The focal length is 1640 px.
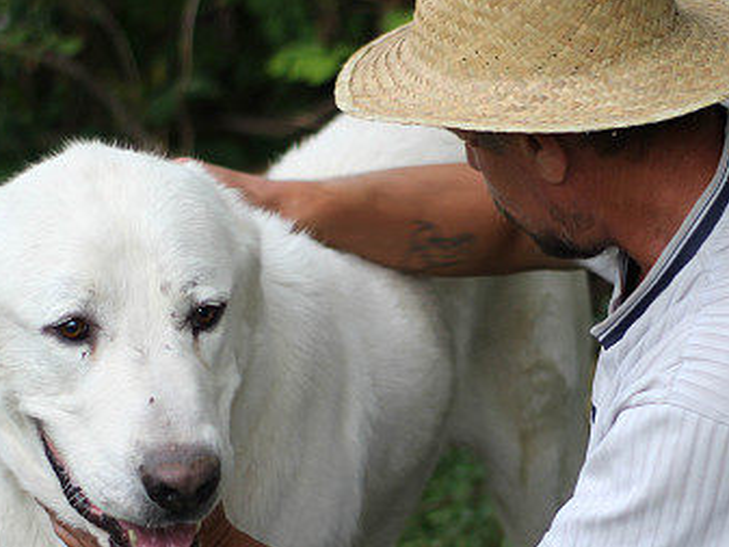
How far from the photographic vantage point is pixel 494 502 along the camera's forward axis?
145 inches

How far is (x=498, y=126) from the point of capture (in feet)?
7.05

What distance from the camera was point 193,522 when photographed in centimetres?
220

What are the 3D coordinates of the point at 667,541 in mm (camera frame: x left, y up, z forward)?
(-376, -333, 2007)

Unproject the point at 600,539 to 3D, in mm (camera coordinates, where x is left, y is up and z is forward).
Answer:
(-298, -336, 2052)

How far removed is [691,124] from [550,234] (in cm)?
25

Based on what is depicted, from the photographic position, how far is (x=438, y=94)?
7.42ft

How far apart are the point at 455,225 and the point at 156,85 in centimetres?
295

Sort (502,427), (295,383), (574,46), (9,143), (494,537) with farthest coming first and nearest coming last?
1. (9,143)
2. (494,537)
3. (502,427)
4. (295,383)
5. (574,46)

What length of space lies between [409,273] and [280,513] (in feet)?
2.16

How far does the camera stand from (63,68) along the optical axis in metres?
5.54

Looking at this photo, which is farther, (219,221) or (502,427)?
(502,427)

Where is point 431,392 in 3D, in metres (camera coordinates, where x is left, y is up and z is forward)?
(-0.13, -0.23, 3.16)

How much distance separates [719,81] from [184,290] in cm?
80

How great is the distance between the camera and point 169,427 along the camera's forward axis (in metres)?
2.19

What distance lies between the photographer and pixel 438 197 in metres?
3.08

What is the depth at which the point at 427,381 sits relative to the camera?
10.3ft

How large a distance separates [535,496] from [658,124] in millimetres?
1512

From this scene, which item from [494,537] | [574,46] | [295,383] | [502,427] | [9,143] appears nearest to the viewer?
[574,46]

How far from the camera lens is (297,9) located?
17.7 ft

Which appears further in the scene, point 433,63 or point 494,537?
point 494,537

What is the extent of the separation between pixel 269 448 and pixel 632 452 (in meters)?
0.80
